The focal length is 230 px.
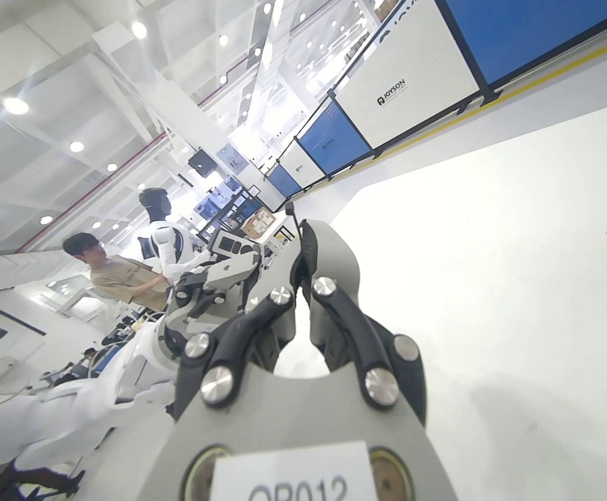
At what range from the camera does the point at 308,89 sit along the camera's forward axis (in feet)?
18.722

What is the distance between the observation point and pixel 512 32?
150.6 centimetres

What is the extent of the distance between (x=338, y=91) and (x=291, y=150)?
60.73 inches

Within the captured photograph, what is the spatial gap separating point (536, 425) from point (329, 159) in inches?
152.32

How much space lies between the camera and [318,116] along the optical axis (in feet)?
10.211

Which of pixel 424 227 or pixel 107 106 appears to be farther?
pixel 107 106

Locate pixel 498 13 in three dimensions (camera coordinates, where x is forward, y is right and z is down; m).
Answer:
(1.476, 1.354, -1.613)

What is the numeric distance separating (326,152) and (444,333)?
12.178ft

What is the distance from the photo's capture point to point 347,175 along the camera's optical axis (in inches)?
129.55

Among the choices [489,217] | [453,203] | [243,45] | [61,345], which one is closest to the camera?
[489,217]

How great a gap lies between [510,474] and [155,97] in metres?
5.874

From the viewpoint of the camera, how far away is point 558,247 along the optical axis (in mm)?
209

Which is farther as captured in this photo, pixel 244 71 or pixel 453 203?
pixel 244 71

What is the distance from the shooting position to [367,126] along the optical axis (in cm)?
278.6

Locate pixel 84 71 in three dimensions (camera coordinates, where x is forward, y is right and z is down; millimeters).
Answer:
(3645, -3930, -3008)

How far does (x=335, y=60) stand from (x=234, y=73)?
266.1 centimetres

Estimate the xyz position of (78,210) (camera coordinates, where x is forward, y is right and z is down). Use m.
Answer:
(4.773, -5.222, -0.723)

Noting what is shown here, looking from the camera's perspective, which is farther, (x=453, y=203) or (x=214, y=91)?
(x=214, y=91)

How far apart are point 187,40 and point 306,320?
20.608 ft

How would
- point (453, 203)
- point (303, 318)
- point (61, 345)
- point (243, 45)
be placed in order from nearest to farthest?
point (453, 203) < point (303, 318) < point (61, 345) < point (243, 45)

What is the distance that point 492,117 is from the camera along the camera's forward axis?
5.327ft

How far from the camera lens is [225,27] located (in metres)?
4.450

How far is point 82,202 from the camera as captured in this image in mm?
4804
